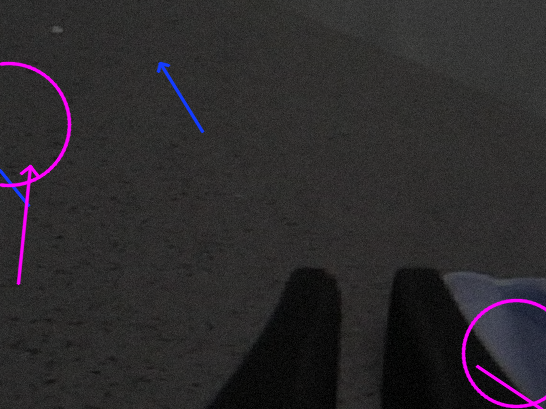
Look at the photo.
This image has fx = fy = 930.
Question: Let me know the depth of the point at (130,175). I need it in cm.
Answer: The depth is 35.8 cm.

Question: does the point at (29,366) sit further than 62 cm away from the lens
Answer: No

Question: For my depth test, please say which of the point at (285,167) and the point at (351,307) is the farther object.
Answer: The farther one is the point at (285,167).

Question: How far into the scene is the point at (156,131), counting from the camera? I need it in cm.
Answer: Somewhere near 39.5 cm.

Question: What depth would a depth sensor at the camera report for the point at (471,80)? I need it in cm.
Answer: Depth: 64.2 cm.

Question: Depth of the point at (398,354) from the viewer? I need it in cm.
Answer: Looks like 10.2 cm.

